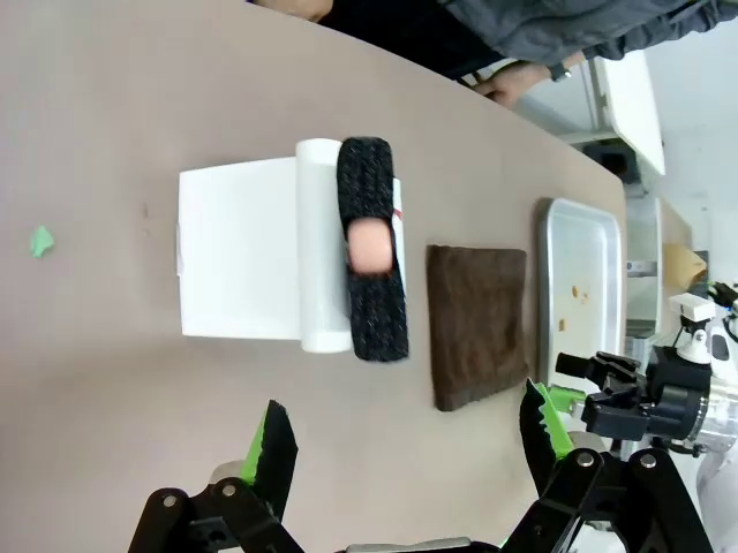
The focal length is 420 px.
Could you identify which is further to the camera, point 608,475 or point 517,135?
point 517,135

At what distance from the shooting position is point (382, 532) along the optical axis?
0.37 meters

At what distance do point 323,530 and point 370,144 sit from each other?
320 millimetres

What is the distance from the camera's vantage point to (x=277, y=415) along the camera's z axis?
13.1 cm

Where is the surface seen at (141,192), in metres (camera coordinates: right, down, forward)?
(-0.146, -0.065, 0.224)

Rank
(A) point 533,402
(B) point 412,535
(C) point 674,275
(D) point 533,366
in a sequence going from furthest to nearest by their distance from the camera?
(C) point 674,275 → (D) point 533,366 → (B) point 412,535 → (A) point 533,402

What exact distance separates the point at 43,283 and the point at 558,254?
23.97 inches

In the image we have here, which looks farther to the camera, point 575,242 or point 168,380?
point 575,242

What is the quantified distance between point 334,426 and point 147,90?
289 millimetres

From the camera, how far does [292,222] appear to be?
0.726 ft

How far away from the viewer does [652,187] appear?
3.49 m

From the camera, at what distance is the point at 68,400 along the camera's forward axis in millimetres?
198

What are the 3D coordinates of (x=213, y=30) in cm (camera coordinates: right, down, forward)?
(-11.8, -19.3, 24.1)

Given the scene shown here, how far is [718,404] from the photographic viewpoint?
281 mm

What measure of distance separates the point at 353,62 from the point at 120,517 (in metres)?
0.40

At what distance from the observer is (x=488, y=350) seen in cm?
44.7

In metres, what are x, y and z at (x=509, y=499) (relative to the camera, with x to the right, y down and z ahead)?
(0.190, 0.291, 0.534)

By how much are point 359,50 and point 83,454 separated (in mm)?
381

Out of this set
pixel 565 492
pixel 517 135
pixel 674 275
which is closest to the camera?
pixel 565 492

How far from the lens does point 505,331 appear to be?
0.47m

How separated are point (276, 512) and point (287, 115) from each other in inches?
10.72

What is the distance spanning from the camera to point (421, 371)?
39.4 centimetres

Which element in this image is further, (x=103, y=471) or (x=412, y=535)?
(x=412, y=535)
